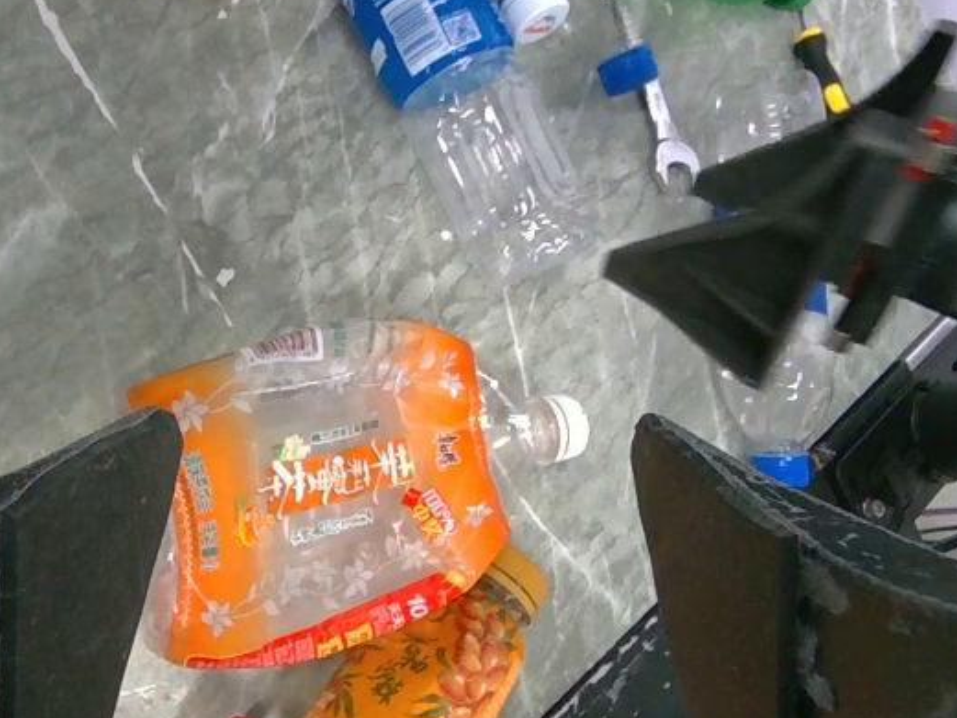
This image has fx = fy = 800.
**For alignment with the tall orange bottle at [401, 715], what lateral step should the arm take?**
The side offset from the fingertips to the tall orange bottle at [401, 715] works out to 6 millimetres to the left.

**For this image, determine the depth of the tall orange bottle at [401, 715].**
The tall orange bottle at [401, 715] sits 289 millimetres from the camera.

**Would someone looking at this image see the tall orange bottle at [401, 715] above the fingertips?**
No.

